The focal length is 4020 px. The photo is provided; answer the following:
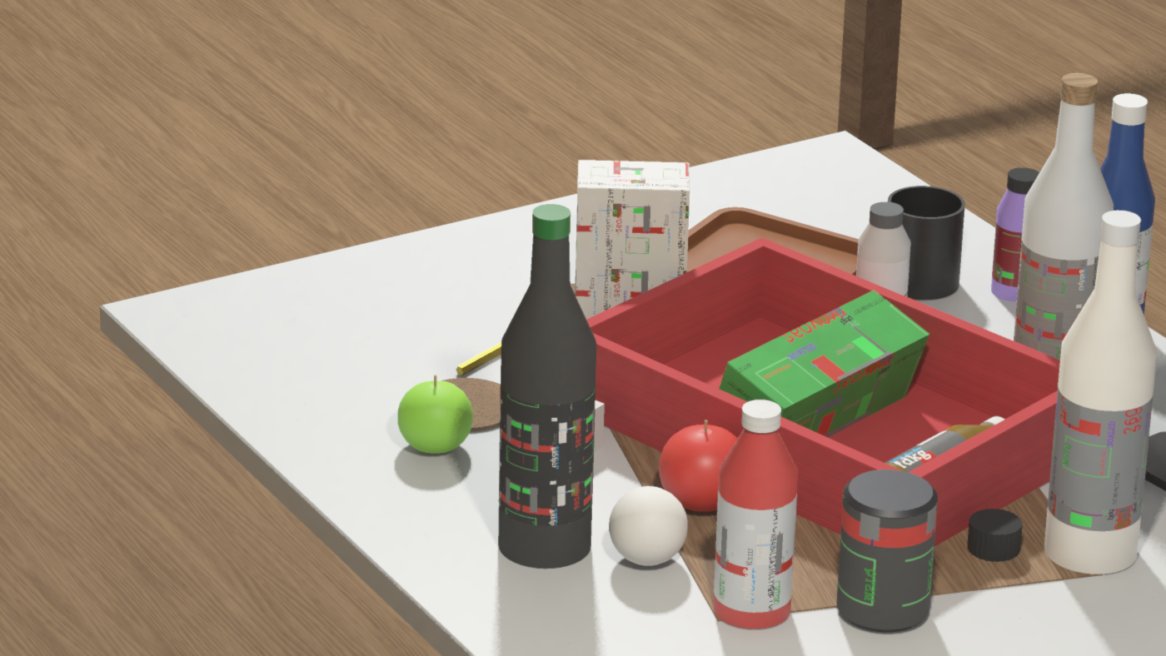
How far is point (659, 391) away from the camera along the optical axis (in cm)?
339.5

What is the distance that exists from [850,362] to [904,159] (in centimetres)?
206.7

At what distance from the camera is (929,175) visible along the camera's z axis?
17.729 feet

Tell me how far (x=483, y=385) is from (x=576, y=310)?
0.359 metres

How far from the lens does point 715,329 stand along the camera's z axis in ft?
11.794

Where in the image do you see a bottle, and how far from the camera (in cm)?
(1062,226), 341.5 cm

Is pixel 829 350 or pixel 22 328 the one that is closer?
pixel 829 350

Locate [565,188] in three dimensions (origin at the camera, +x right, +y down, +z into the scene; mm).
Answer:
(-24, -185, 5341)

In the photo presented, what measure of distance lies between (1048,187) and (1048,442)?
0.222 m

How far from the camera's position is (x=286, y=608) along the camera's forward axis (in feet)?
14.330

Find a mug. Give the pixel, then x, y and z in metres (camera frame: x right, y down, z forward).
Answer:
[932, 239], at (0.318, -0.081, 3.658)

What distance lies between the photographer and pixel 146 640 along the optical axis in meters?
4.303

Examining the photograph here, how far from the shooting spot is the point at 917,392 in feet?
11.541

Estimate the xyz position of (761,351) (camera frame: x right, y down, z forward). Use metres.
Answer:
(0.151, 0.020, 3.389)

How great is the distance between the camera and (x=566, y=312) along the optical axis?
3.160 metres

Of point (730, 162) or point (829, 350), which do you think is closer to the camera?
point (829, 350)

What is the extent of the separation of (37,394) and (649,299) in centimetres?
147.2

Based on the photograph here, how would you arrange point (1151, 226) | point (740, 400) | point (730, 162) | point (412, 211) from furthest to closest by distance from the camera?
1. point (412, 211)
2. point (730, 162)
3. point (1151, 226)
4. point (740, 400)

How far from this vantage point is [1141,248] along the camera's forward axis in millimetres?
3571
